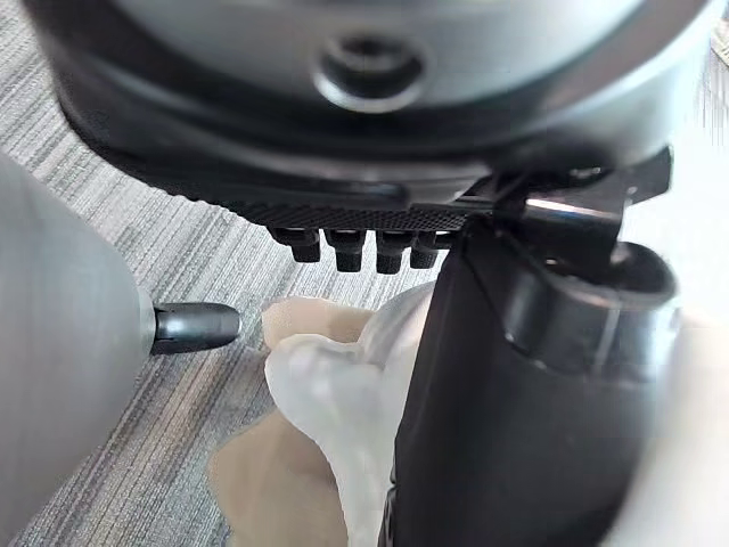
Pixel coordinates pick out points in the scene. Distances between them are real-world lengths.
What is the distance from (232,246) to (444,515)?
0.541 metres

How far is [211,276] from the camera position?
512 millimetres

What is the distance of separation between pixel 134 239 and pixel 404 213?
0.550 metres

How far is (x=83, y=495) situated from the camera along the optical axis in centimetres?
42.6

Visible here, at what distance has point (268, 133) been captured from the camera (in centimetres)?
4.9

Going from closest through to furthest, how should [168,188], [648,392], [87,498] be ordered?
[648,392], [168,188], [87,498]

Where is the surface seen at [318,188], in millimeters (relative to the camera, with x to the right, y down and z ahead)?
(-10, -18, 58)

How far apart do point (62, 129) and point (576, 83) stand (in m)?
0.672

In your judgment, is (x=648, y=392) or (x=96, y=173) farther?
(x=96, y=173)

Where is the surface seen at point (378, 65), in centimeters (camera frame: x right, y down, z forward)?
(0.0, -2.9, 4.4)

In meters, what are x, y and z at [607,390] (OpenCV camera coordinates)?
(0.023, 0.010, 0.034)

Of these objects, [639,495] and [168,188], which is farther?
[168,188]

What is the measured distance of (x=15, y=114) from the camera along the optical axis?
1.491ft

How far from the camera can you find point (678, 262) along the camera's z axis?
0.897 m

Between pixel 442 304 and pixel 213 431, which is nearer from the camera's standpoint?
pixel 442 304

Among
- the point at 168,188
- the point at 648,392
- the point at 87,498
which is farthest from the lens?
the point at 87,498

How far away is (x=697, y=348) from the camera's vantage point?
0.221 ft

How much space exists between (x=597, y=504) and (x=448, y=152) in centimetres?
4.7

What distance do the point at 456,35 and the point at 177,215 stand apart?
1.857 ft

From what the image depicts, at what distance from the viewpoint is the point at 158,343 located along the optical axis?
1.410ft

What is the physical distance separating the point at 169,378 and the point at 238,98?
1.745 ft

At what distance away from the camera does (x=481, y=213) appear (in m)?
0.061

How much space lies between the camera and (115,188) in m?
0.484
